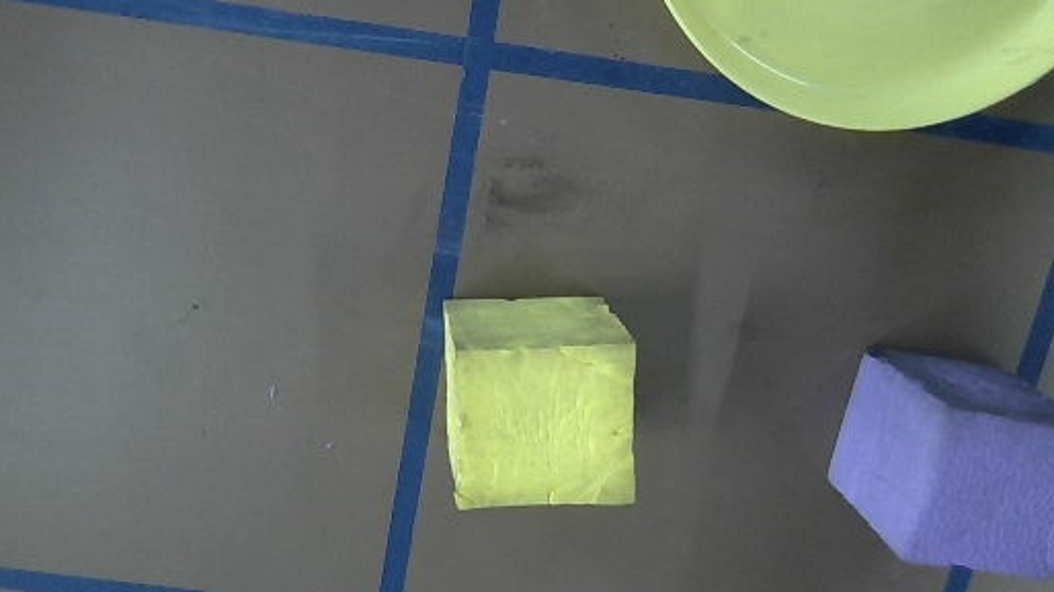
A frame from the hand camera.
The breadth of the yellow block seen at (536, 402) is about 6.3 cm.
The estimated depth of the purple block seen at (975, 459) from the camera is 31.9 cm.
